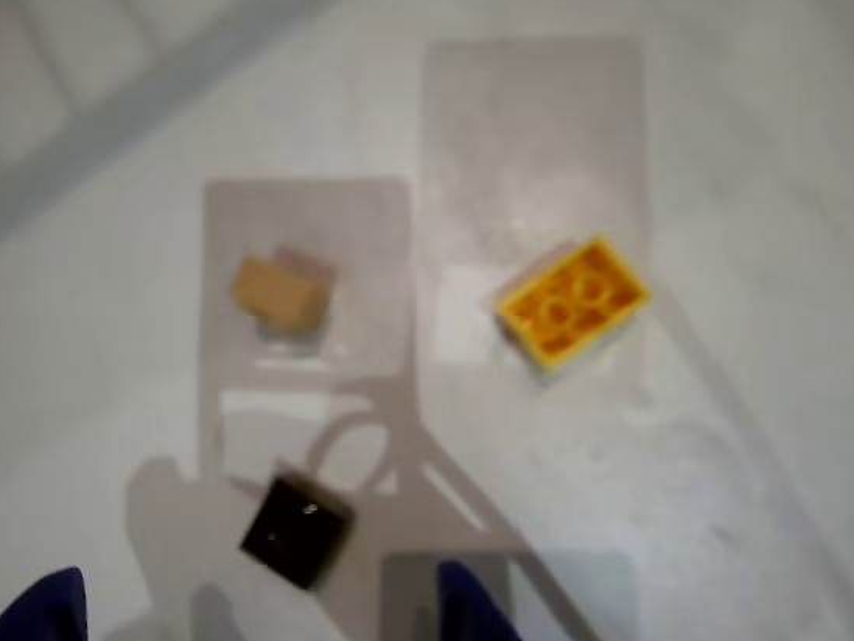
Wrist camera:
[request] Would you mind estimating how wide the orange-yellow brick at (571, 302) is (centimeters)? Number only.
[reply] 1.6
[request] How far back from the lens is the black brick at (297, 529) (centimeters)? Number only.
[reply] 10.4
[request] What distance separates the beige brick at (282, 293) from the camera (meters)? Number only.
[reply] 0.105
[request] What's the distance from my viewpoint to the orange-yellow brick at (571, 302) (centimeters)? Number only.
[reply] 10.4
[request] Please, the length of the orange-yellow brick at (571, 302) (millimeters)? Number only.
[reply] 24
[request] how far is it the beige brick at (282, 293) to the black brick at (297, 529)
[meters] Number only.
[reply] 0.046
